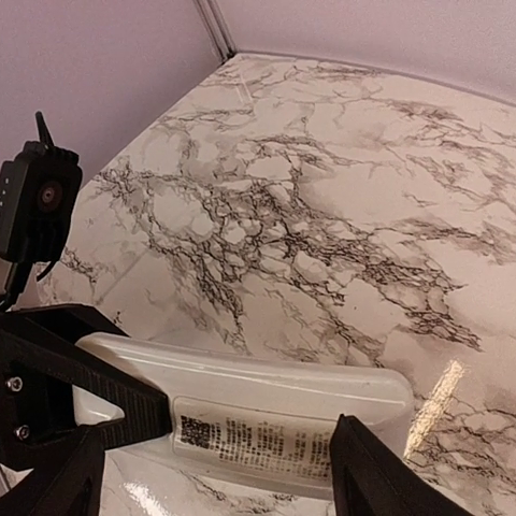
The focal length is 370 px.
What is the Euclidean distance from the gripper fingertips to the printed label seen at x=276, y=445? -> 23 millimetres.
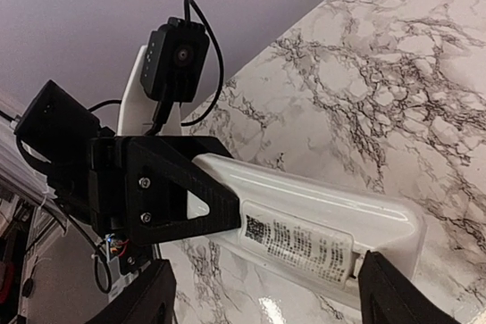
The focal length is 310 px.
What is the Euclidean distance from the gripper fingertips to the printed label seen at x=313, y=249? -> 25 millimetres.
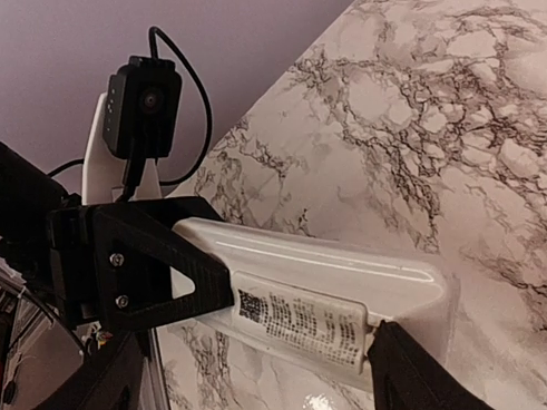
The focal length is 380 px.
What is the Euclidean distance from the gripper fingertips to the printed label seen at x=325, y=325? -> 26 millimetres.
